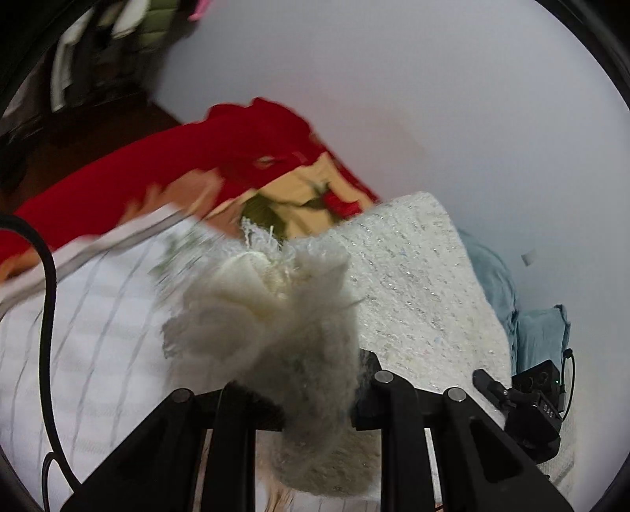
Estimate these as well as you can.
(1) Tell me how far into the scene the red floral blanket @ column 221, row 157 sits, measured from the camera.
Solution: 59.8 centimeters
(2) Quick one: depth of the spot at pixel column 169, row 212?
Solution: 41.3 centimeters
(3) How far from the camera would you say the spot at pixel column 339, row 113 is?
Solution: 86.6 centimeters
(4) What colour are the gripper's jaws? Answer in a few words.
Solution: They are black.
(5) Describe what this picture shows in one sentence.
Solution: A black gripper holds a bunched piece of fuzzy white fabric above a surface covered with several cloths, next to a pale wall.
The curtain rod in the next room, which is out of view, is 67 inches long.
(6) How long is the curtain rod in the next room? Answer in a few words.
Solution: 67 inches
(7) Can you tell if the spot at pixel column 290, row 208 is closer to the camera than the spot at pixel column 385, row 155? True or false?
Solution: true
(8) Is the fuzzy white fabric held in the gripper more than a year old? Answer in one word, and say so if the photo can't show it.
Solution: Unknown
